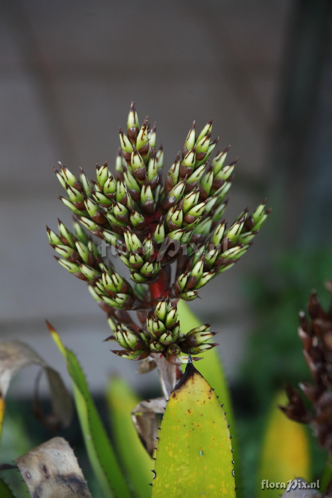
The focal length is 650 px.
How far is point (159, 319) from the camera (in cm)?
31.8
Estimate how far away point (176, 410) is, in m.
0.311
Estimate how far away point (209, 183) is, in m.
0.341
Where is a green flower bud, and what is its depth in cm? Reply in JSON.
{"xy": [132, 124], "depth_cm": 32.3}
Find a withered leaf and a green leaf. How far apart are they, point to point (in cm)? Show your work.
Withered leaf: pixel (148, 420), depth ≈ 38.8 cm
Green leaf: pixel (216, 383), depth ≈ 40.2 cm
Offset in the image plane ≈ 4.6 cm
Depth offset = 40.2 − 38.8 = 1.4 cm
Distance = √(offset in the image plane² + depth offset²) = √(4.6² + 1.4²) = 4.8 cm
